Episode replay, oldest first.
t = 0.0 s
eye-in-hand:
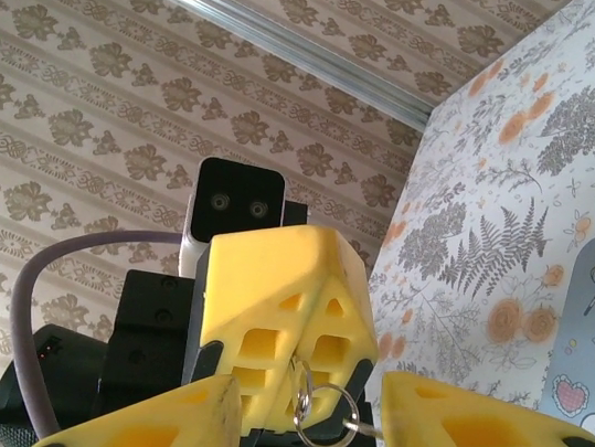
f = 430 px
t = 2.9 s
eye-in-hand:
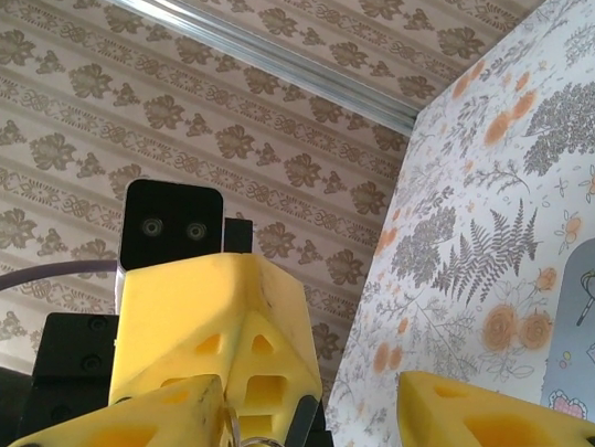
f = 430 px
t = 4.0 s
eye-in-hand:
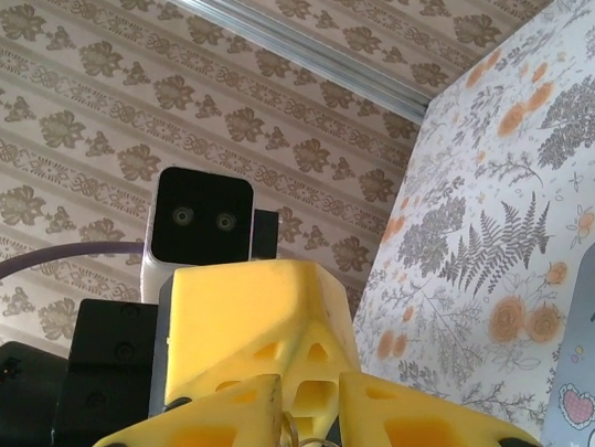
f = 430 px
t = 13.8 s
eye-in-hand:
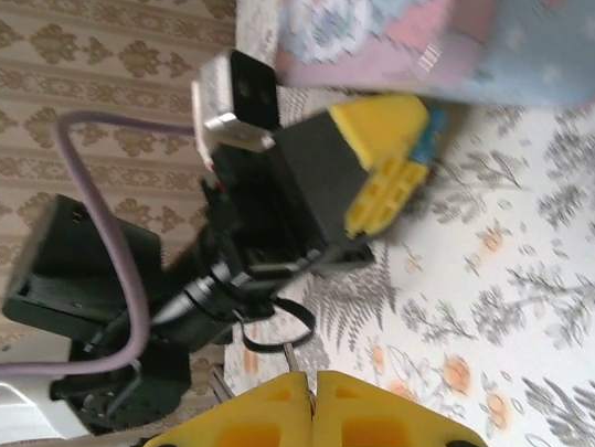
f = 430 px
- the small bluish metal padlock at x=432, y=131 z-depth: 19.0 centimeters.
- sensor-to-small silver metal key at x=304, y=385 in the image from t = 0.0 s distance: 11.5 centimeters.
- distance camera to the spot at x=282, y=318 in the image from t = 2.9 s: 9.8 centimeters.
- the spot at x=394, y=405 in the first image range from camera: 8.1 centimeters.
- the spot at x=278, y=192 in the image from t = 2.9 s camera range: 79.6 centimeters.
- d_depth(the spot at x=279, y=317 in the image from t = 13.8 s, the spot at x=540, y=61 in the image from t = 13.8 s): 33.2 centimeters.
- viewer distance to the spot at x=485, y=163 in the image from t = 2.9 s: 47.5 centimeters.
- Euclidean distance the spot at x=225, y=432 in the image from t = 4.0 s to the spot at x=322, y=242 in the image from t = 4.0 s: 72.2 centimeters.
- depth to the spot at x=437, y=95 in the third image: 82.0 centimeters.
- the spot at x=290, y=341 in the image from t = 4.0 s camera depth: 9.3 centimeters.
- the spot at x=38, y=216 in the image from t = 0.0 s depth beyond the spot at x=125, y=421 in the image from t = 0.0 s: 63.6 centimeters.
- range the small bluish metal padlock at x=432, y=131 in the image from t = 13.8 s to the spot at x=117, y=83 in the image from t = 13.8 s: 71.2 centimeters.
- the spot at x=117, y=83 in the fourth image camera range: 75.9 centimeters.
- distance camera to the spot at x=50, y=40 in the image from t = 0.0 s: 74.9 centimeters.
